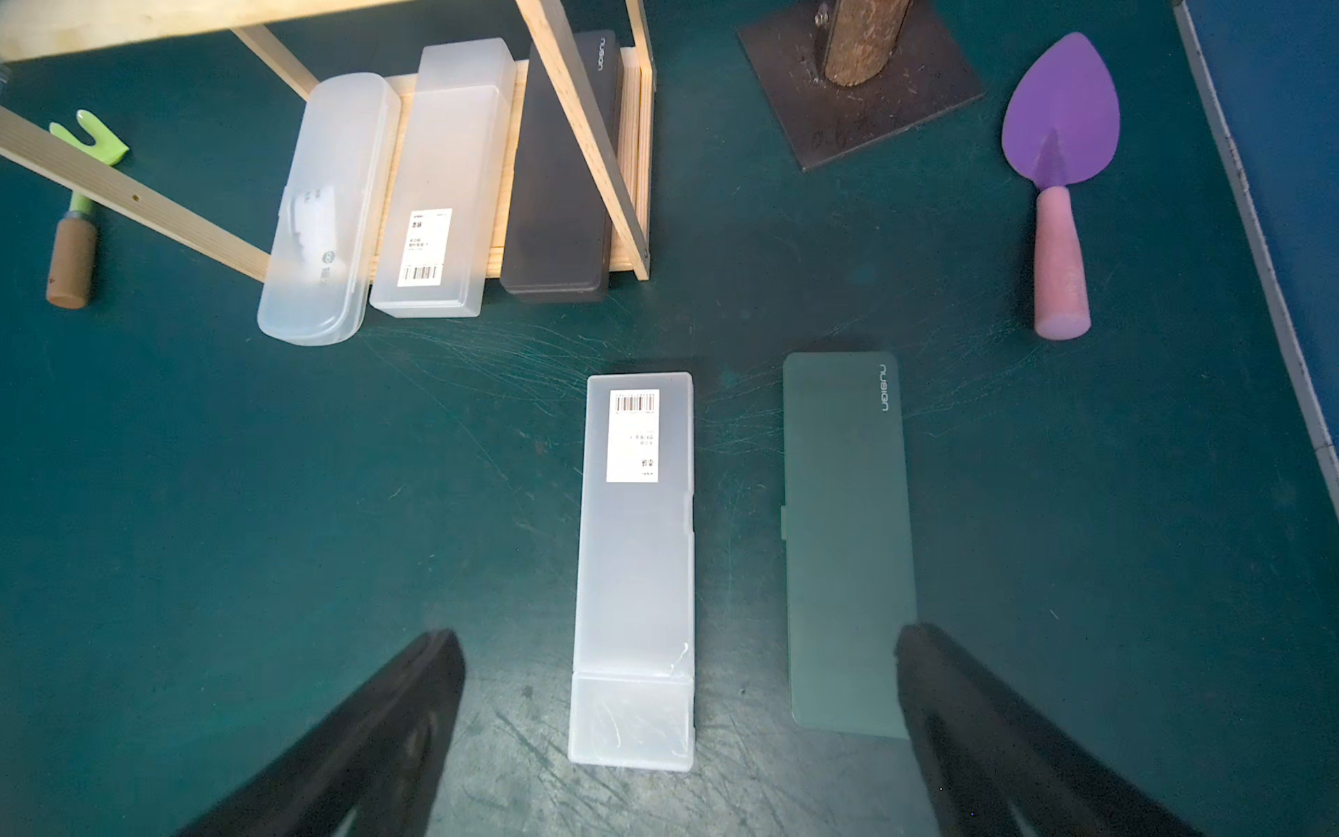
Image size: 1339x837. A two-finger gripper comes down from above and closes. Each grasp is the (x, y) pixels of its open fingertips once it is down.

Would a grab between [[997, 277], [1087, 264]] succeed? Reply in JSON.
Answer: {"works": true}

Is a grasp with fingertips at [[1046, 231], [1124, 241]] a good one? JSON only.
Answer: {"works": false, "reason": "finger_hits_object"}

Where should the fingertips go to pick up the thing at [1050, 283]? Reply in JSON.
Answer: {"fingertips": [[998, 269], [1088, 273]]}

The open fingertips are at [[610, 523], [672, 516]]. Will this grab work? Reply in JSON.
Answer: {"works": false, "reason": "too_narrow"}

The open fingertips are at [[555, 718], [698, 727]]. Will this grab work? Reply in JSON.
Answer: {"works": false, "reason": "off_balance"}

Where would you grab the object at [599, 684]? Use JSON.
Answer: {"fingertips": [[572, 550], [709, 552]]}

